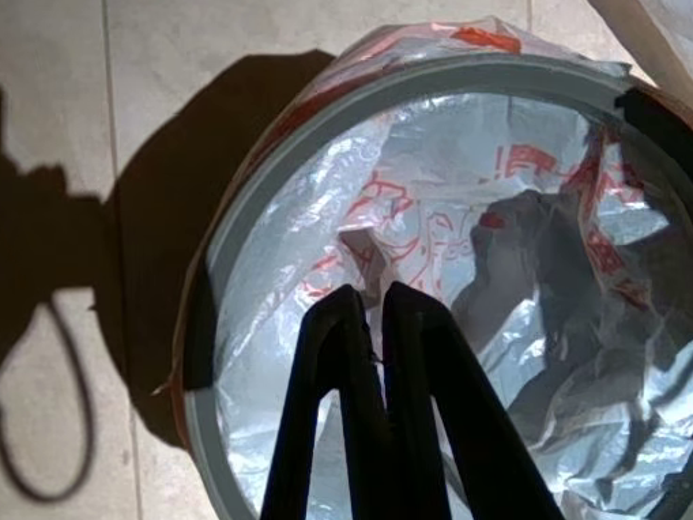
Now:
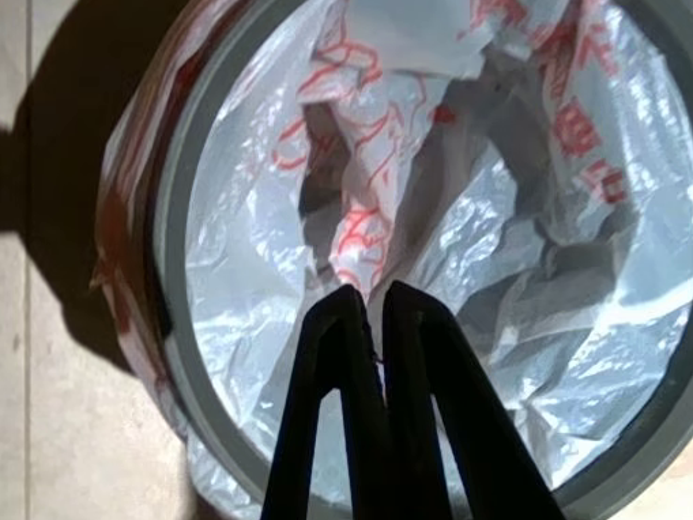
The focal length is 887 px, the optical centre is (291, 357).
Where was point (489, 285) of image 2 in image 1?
[537, 377]
